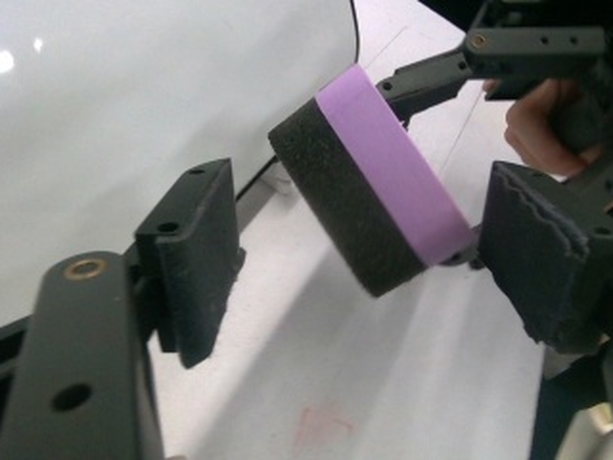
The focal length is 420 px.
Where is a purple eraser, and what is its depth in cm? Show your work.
Position in the image: (412, 196)
Opposite edges: (335, 80), (452, 253)
Span in pixels = √((452 − 335)² + (253 − 80)²) = 209 px
Physical span ≈ 4.9 cm
Depth = focal length × physical span / span in pixels = 420 × 4.9 / 209 = 9.8 cm
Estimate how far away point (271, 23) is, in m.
0.199
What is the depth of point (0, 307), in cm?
11.8
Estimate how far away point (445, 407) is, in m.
0.214
